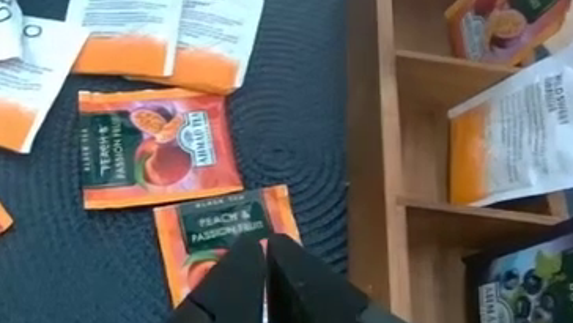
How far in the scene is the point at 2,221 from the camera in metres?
0.220

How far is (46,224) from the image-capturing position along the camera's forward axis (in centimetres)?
22.6

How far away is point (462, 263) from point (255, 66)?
0.488ft

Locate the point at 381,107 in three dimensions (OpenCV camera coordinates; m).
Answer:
(0.041, -0.024, 0.237)

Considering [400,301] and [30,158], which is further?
[30,158]

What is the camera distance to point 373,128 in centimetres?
24.2

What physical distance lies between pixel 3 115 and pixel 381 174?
18.3 cm

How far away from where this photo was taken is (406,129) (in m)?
0.286

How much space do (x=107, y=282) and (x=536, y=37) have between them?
0.742 feet

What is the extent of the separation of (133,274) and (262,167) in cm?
8.4

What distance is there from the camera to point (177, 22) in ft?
0.944

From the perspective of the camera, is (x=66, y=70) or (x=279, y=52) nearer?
(x=66, y=70)

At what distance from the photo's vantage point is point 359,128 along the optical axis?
0.262 meters

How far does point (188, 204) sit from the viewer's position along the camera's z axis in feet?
0.798

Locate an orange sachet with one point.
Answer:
(221, 240)

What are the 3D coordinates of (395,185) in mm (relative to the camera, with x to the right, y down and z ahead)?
(45, 10, 221)

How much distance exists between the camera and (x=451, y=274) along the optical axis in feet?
0.829

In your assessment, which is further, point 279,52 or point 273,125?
point 279,52
